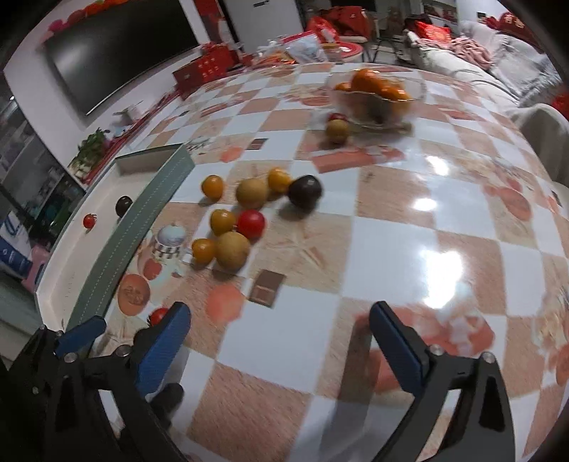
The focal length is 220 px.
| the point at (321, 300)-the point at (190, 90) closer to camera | the point at (321, 300) |
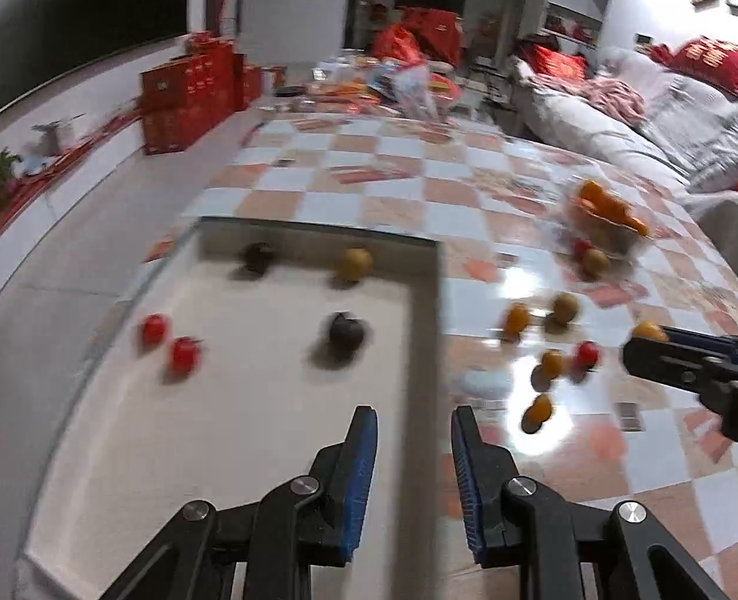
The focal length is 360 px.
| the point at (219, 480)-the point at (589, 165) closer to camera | the point at (219, 480) |
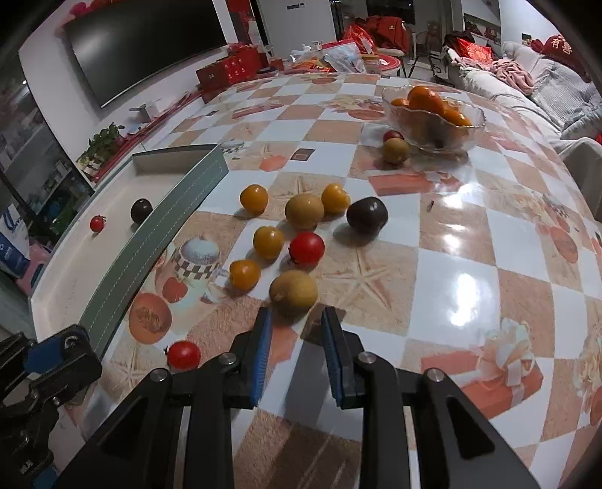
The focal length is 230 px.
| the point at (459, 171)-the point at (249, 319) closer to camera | the point at (249, 319) |
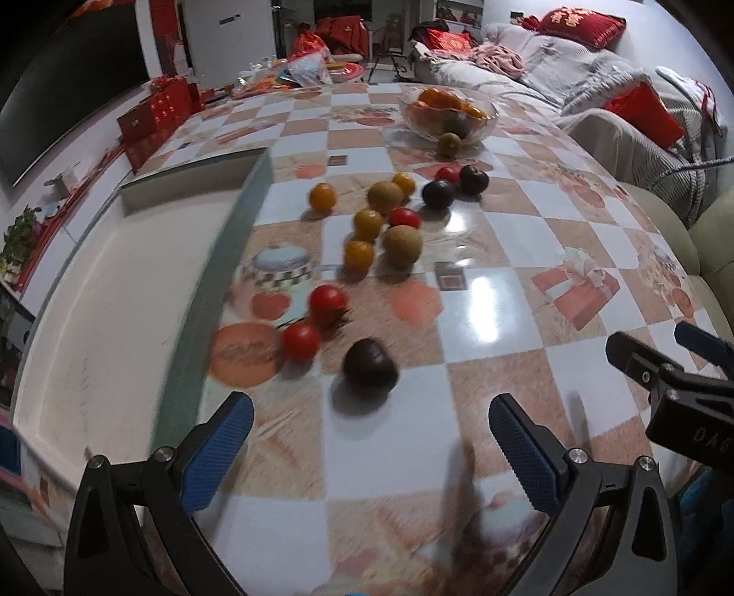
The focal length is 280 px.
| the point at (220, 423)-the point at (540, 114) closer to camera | the point at (220, 423) |
